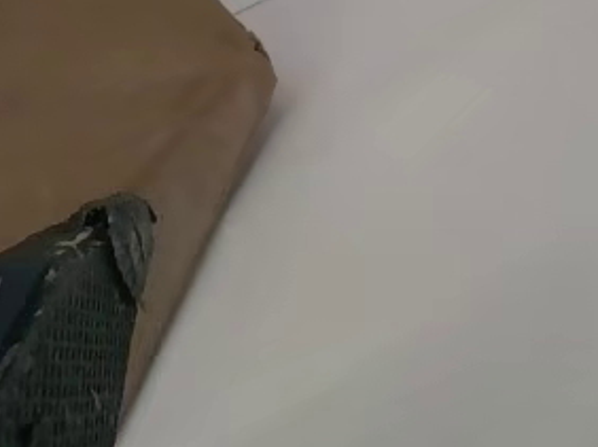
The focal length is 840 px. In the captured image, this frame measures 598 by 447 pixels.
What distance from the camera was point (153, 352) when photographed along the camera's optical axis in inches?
8.13

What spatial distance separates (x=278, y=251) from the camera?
0.22 meters

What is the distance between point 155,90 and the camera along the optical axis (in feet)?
0.71

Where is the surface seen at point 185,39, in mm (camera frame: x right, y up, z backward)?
(-30, 50, -226)

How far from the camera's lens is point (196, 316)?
0.689 feet

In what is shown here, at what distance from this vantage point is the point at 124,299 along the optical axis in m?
0.10

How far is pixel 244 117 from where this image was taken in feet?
0.78

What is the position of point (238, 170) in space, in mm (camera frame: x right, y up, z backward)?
(-17, 15, -240)

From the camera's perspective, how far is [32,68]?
0.646 ft

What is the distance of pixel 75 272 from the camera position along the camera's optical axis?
8.2cm

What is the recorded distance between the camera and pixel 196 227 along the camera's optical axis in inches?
8.68

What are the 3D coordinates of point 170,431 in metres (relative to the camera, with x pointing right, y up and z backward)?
(-0.028, -0.045, -0.189)
